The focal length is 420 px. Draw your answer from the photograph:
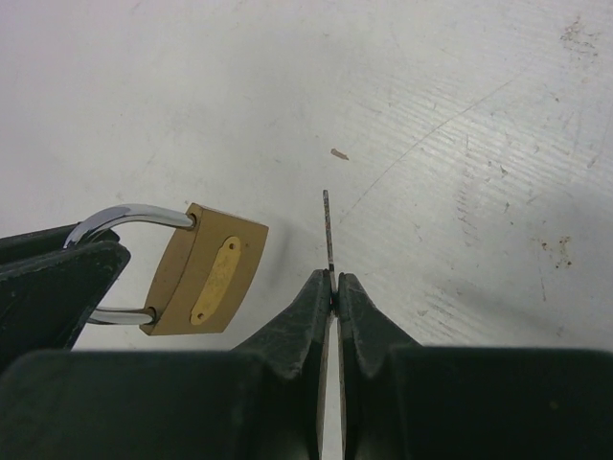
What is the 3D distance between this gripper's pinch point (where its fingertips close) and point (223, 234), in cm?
8.4

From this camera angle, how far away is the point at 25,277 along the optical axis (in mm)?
148

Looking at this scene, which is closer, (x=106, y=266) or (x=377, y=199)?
(x=106, y=266)

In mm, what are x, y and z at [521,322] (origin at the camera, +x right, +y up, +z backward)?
(106, -45, -195)

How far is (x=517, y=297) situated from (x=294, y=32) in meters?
0.197

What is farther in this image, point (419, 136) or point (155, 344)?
point (155, 344)

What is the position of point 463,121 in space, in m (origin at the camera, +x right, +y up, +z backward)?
(0.080, 0.055, -0.205)

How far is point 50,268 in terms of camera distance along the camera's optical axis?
0.153 meters

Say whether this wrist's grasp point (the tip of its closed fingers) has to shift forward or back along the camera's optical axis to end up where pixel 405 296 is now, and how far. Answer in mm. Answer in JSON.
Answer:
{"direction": "forward", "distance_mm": 76}

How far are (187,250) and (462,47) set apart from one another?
16.9 centimetres

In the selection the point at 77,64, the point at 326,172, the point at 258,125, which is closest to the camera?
the point at 326,172

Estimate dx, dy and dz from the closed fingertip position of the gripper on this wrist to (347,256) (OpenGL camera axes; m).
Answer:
(0.014, 0.003, -0.093)

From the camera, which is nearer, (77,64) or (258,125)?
(258,125)

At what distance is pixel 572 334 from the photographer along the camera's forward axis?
7.25 inches

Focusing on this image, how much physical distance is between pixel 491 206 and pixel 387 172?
5.8cm

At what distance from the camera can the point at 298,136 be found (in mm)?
255

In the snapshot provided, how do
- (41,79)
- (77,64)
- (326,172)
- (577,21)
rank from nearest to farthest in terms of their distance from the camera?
(577,21) < (326,172) < (77,64) < (41,79)

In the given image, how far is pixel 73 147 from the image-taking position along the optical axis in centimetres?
36.7

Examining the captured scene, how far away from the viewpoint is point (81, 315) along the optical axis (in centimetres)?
16.7

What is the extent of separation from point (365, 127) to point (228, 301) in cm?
12.3

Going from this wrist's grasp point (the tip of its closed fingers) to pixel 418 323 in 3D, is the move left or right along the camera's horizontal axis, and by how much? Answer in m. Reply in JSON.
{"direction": "right", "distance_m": 0.051}

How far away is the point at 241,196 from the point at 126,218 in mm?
111

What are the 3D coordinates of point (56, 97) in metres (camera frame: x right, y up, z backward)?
(-0.214, 0.114, -0.374)

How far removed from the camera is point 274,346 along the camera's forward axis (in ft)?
0.263

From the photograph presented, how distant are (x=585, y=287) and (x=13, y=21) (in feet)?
1.649

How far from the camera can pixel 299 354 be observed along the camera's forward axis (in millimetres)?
76

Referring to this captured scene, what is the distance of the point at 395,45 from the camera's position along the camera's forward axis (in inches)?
8.70
